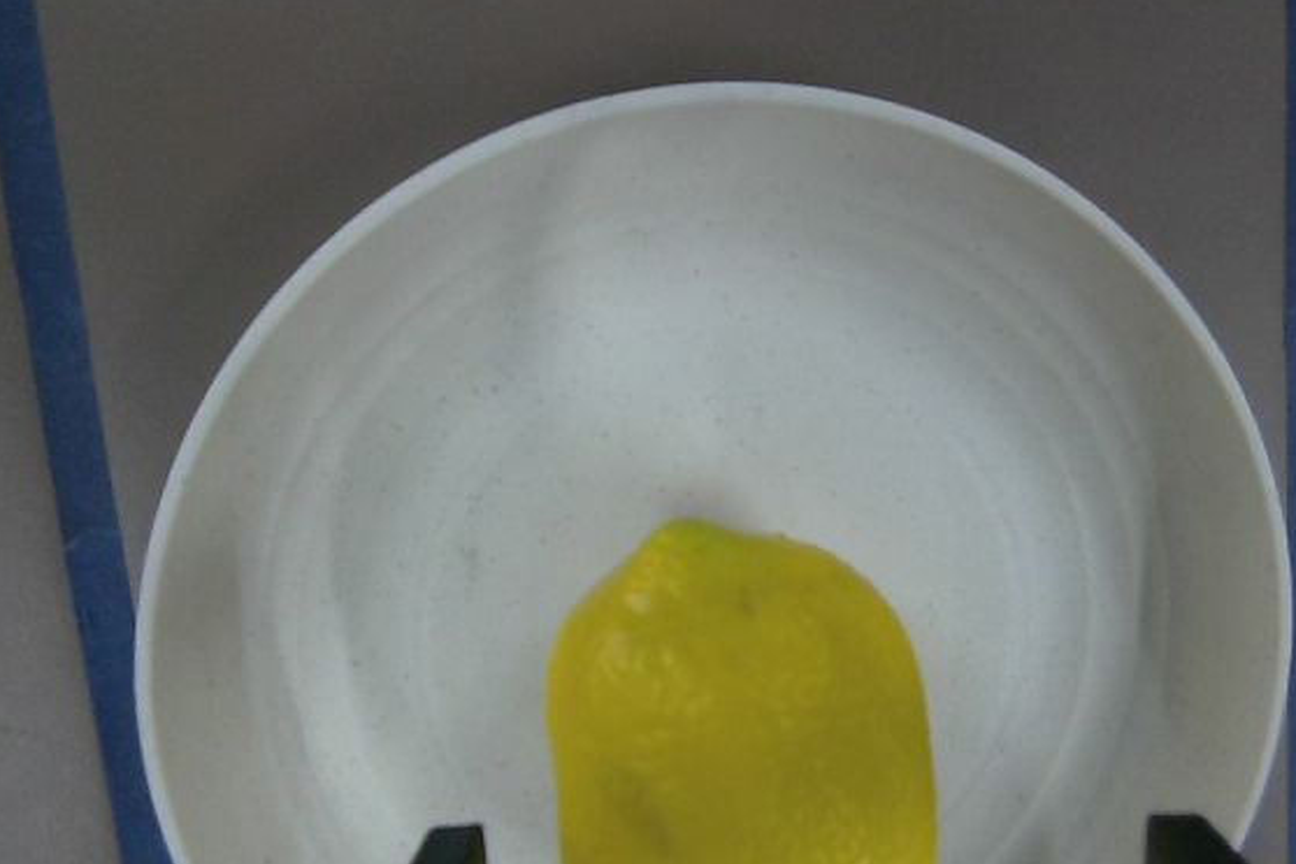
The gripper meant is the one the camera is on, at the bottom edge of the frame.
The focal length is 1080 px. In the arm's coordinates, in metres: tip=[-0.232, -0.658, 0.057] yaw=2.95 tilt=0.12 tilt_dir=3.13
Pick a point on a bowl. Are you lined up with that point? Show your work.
Bowl: at (809, 314)
Going straight down, the gripper lands at: (808, 844)
Offset right in the picture: about 0.009 m
Offset up in the picture: about 0.079 m
Picture right, in the arm's axes = (cos(yaw), sin(yaw)) = (cos(2.95), sin(2.95)) = (-0.982, 0.190)
Picture up, in the arm's axes = (-sin(yaw), cos(yaw)) = (-0.190, -0.982)
Move = offset right * picture right + offset up * picture up = 0.009 * (-0.982, 0.190) + 0.079 * (-0.190, -0.982) = (-0.024, -0.076) m
Goal = tip + move = (-0.232, -0.658) + (-0.024, -0.076) = (-0.256, -0.734) m
Distance to move = sqrt((-0.024)^2 + (-0.076)^2) = 0.080 m
Lined up (within 0.02 m)? 0.080 >= 0.02, so no
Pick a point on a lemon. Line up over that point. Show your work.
Lemon: at (742, 739)
Going straight down, the gripper lands at: (808, 844)
Offset right in the picture: about -0.011 m
Offset up in the picture: about 0.020 m
Picture right, in the arm's axes = (cos(yaw), sin(yaw)) = (cos(2.95), sin(2.95)) = (-0.982, 0.190)
Picture up, in the arm's axes = (-sin(yaw), cos(yaw)) = (-0.190, -0.982)
Move = offset right * picture right + offset up * picture up = -0.011 * (-0.982, 0.190) + 0.020 * (-0.190, -0.982) = (0.007, -0.022) m
Goal = tip + move = (-0.232, -0.658) + (0.007, -0.022) = (-0.225, -0.680) m
Distance to move = sqrt(0.007^2 + (-0.022)^2) = 0.023 m
Lined up already (within 0.02 m)? 0.023 >= 0.02, so no
